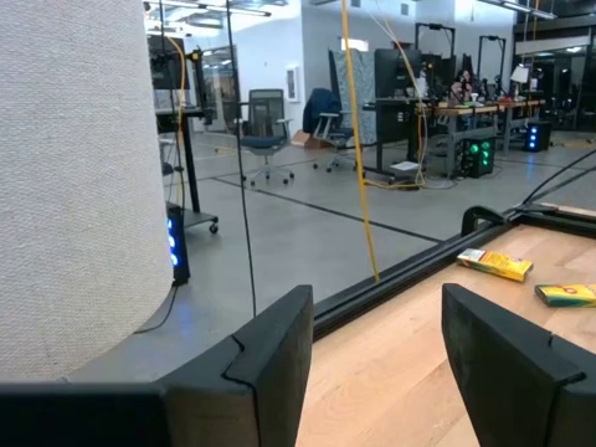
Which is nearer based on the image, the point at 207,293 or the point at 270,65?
the point at 207,293

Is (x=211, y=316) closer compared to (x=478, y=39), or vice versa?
(x=211, y=316)

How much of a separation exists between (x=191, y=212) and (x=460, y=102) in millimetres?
3317

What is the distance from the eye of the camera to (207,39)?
4.810 metres

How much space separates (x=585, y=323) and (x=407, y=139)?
14.489ft

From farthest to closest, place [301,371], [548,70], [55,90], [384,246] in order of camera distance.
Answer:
[548,70], [384,246], [55,90], [301,371]

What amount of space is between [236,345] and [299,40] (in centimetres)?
592.8

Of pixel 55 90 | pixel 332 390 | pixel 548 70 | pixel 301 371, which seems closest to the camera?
pixel 301 371

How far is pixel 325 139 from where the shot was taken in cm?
534.0

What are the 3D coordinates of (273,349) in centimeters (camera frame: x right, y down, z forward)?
(-0.4, 2.2, 6.9)

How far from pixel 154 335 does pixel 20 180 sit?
6.428ft

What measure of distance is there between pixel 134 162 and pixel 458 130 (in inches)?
198.92

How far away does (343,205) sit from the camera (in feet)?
12.419

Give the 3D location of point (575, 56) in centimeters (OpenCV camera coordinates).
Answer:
(344.8, -208.1, 465.8)

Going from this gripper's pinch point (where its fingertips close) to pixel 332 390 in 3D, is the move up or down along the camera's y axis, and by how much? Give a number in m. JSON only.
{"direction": "down", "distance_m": 0.124}

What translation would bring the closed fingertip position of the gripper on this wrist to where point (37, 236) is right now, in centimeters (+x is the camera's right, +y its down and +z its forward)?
(-10.2, -1.6, 2.7)

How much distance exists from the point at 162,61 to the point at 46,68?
2827 millimetres

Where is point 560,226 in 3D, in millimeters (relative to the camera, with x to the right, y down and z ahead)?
(466, 5, 667)

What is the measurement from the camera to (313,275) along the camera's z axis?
8.023 feet

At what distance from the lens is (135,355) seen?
5.868 ft

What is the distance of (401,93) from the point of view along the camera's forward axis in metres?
4.375

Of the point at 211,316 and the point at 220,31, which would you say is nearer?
the point at 211,316

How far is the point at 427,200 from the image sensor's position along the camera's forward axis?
12.357 ft

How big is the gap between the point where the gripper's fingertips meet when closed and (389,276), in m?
0.424

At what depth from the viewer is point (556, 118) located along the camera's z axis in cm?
491.5

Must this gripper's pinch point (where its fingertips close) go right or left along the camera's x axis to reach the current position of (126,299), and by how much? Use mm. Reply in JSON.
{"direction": "left", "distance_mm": 89}

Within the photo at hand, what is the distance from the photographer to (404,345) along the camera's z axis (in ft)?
1.298
